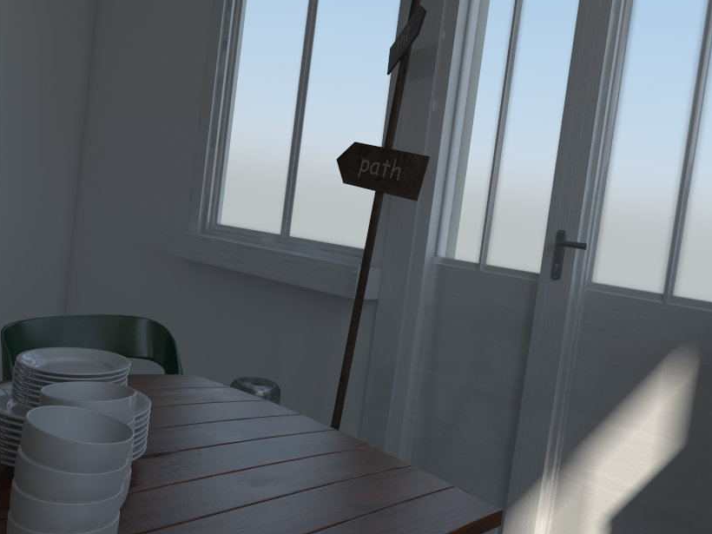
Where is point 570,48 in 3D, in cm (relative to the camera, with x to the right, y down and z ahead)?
(77, -79, 280)

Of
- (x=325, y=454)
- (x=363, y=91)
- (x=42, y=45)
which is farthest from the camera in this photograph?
(x=42, y=45)

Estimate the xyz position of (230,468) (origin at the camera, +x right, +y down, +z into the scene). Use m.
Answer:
(-0.24, 0.39, 1.50)

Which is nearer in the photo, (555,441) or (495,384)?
(555,441)

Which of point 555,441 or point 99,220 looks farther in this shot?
point 99,220

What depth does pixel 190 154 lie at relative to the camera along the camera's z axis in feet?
14.2

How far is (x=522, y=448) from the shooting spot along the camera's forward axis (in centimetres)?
279

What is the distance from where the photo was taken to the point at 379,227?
3301 mm

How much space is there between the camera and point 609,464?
2.63 m

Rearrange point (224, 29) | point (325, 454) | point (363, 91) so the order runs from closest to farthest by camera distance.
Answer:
point (325, 454)
point (363, 91)
point (224, 29)

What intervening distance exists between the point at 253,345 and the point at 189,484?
8.18 feet

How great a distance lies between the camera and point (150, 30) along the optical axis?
4.67m

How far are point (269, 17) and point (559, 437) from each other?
100 inches

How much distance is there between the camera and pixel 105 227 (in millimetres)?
4965

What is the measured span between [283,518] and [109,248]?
394 centimetres

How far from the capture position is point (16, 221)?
16.4 ft

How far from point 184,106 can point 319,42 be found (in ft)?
3.51

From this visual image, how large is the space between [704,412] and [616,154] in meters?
0.89

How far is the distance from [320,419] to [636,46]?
2027 millimetres

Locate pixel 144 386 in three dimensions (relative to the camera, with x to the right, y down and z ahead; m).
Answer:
(-0.56, 0.32, 2.01)

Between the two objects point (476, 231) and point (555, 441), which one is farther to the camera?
point (476, 231)

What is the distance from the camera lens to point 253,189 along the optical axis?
4018mm

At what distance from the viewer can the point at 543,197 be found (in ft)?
9.35
